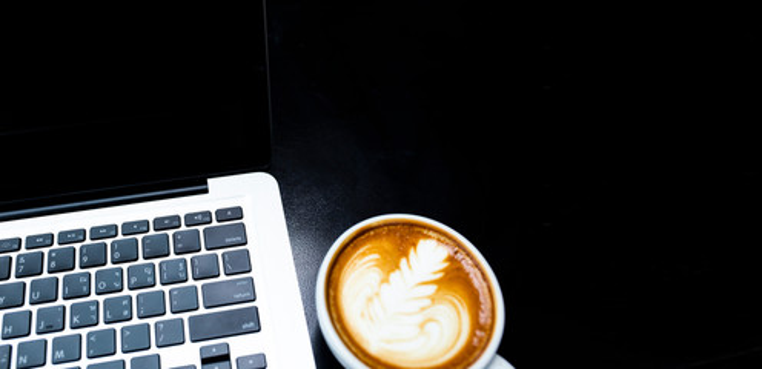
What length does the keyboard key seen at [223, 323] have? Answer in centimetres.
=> ~4.0 cm
